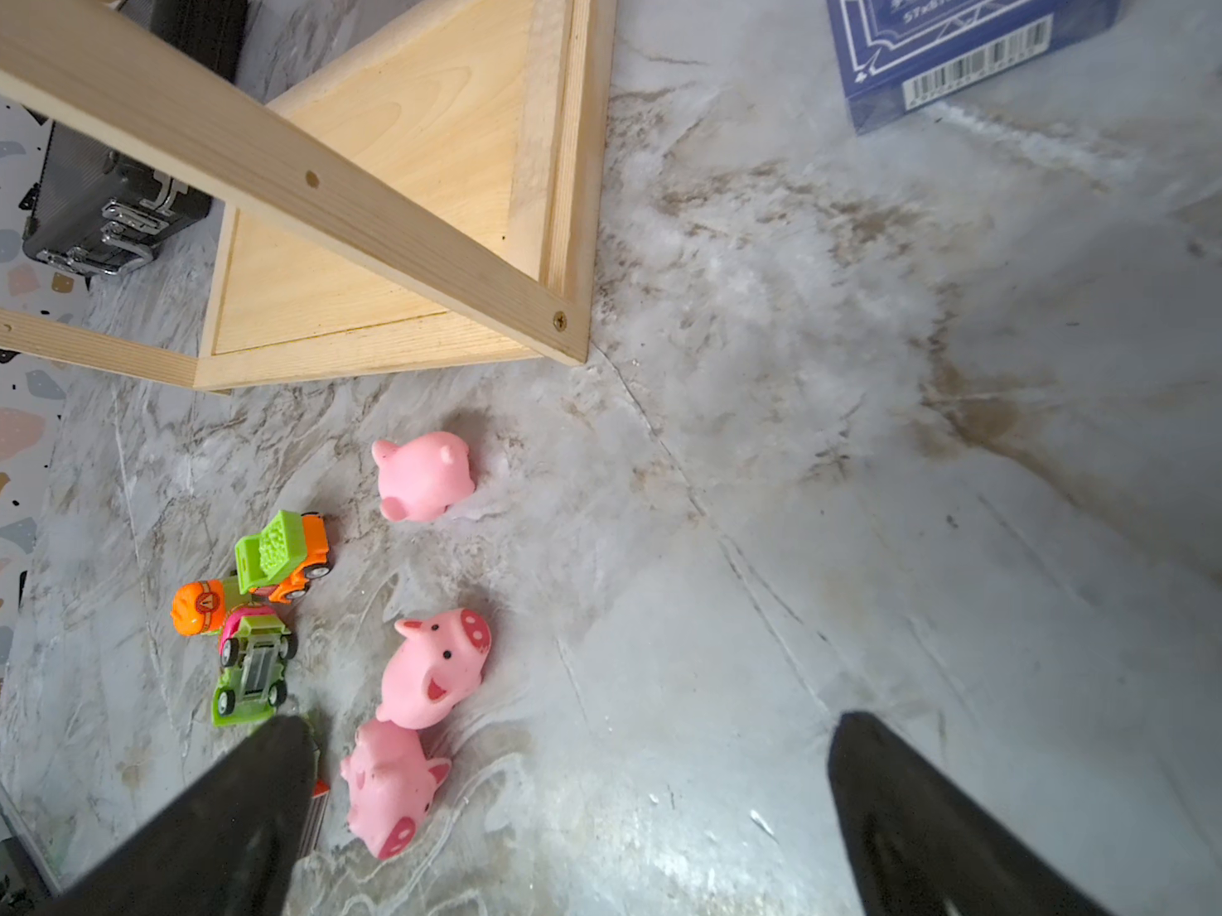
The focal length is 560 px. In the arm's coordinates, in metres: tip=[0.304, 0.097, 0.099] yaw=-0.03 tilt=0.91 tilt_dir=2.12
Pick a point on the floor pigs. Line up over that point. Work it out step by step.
Floor pigs: at (437, 670)
Going straight down, the gripper lands at: (747, 677)
Offset right in the image ≈ -0.105 m
Offset up in the image ≈ -0.005 m
Image right, in the arm's axes = (cos(yaw), sin(yaw)) = (cos(-0.03), sin(-0.03)) = (1.000, -0.030)
Image up, in the arm's axes = (-sin(yaw), cos(yaw)) = (0.030, 1.000)
Move = offset right × image right + offset up × image up = -0.105 × (1.000, -0.030) + (-0.005) × (0.030, 1.000) = (-0.105, -0.002) m
Target = tip + move = (0.304, 0.097) + (-0.105, -0.002) = (0.199, 0.095) m
Distance to move = √((-0.105)² + (-0.002)²) = 0.105 m
Lined up already (within 0.02 m)? 0.105 ≥ 0.02, so no
